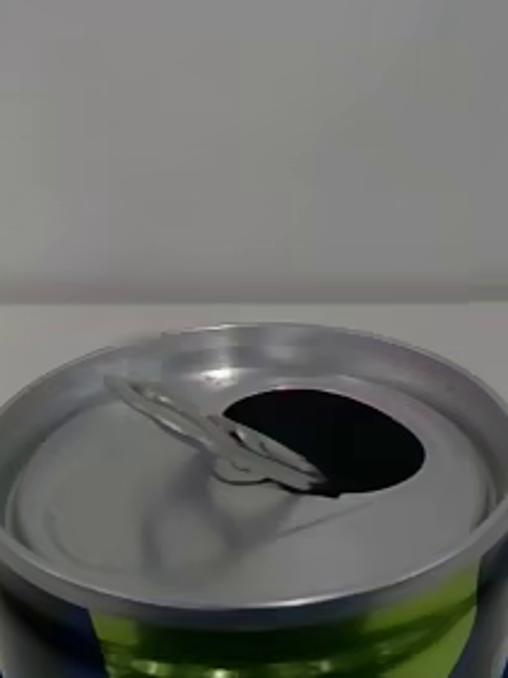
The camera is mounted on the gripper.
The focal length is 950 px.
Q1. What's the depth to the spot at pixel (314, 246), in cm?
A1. 40.2 centimetres

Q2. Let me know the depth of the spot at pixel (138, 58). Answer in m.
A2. 0.357 metres

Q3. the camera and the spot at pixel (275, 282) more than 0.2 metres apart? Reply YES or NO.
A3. YES

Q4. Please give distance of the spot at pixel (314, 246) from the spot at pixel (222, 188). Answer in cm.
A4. 4.7 centimetres

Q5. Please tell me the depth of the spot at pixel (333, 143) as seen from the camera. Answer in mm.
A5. 378 millimetres

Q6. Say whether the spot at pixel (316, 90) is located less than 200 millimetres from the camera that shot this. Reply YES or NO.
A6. NO

